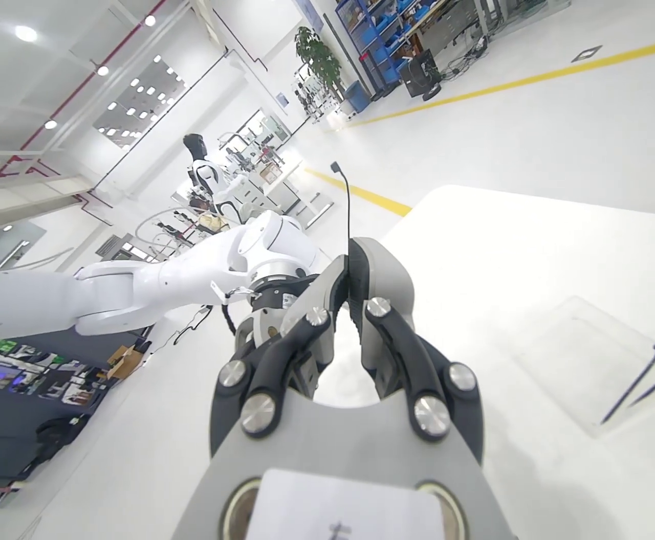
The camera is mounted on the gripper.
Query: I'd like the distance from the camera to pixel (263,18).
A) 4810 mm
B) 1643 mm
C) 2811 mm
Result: A) 4810 mm
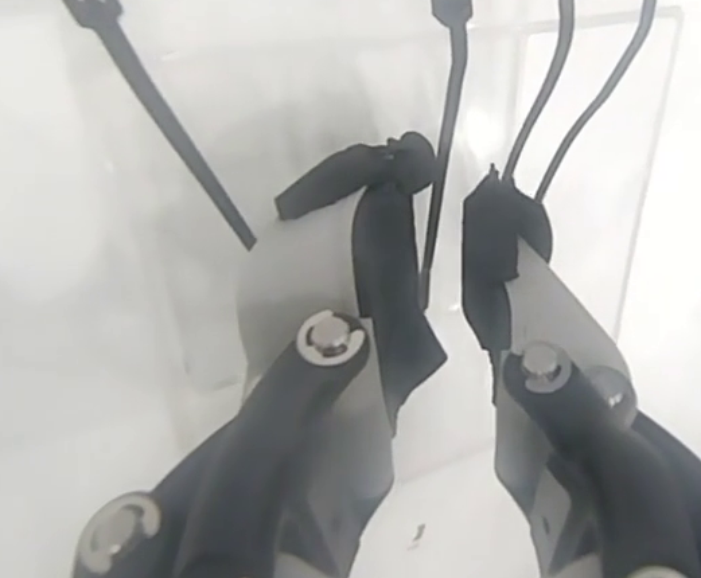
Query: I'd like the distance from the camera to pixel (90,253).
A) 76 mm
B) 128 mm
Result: B) 128 mm
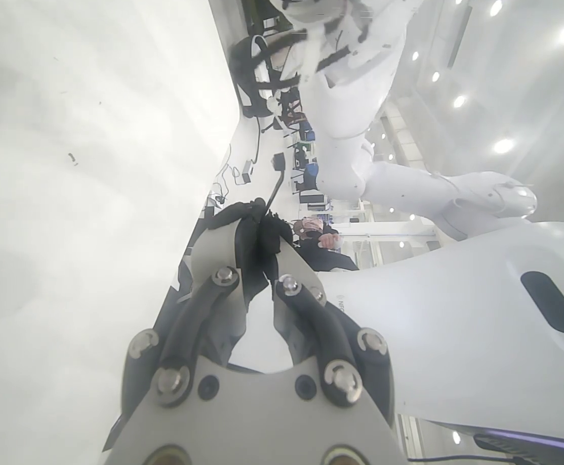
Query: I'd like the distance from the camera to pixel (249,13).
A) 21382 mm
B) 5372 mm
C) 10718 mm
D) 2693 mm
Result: D) 2693 mm
